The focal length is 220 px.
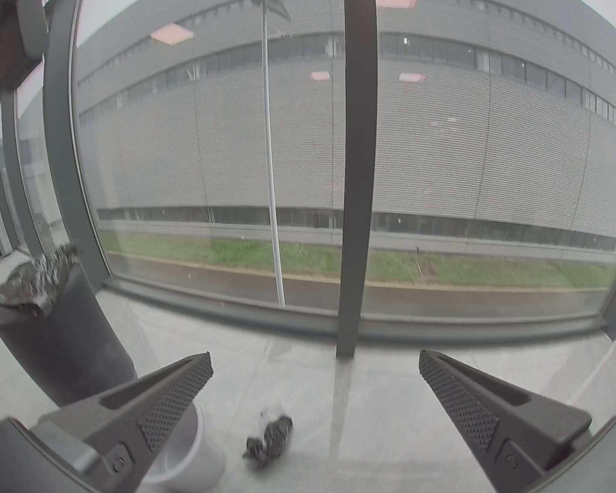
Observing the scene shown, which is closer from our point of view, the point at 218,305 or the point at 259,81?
the point at 259,81

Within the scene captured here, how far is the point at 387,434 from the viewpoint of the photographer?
1.481 ft

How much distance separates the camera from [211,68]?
563mm

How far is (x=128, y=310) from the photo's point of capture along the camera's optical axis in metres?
0.884

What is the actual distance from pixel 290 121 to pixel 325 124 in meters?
0.104

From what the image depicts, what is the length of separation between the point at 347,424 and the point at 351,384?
129mm

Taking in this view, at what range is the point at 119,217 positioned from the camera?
0.875 m

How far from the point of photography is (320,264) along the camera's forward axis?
2.477 ft

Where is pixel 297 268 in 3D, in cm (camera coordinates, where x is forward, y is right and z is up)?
(77.9, -3.9, -7.6)

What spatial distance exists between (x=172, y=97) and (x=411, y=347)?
48.18 inches

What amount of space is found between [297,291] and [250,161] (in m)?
0.486

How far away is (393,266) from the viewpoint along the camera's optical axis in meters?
0.727

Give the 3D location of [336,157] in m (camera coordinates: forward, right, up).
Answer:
(0.610, 0.081, 0.259)

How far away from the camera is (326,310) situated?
83.2 centimetres

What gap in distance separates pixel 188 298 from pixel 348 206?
836 millimetres

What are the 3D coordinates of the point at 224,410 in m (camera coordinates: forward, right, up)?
(0.533, -0.246, -0.481)

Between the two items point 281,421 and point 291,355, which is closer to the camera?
point 281,421

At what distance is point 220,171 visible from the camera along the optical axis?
691 mm

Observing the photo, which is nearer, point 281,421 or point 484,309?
point 281,421

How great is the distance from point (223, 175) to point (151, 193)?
377 mm

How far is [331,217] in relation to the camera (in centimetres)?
68.3
